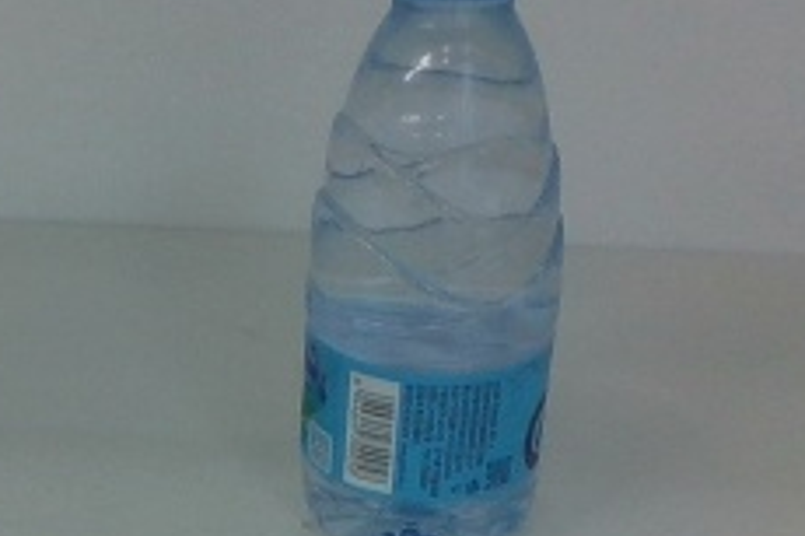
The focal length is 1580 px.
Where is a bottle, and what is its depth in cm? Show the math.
Position in the image: (432, 292)
Opposite edges: (312, 225), (560, 241)
Size in pixels = √((560 - 312)² + (241 - 225)²) = 249 px
Actual size ≈ 6.0 cm
Distance from the camera = focal length × actual size / size in pixels = 1580 × 6.0 / 249 = 38.1 cm
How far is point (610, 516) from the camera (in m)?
0.451
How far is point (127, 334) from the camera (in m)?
0.563
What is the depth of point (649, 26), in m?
0.583
